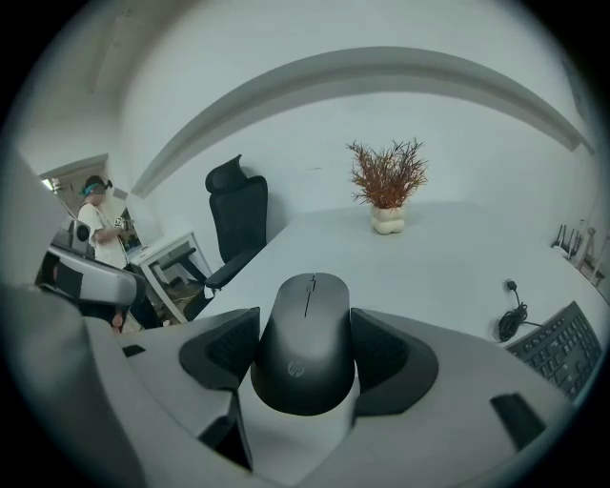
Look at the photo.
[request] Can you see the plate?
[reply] No
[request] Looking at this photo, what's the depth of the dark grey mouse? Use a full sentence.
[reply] The camera's distance to the dark grey mouse comes out to 8.9 centimeters.
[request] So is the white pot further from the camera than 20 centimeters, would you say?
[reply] Yes
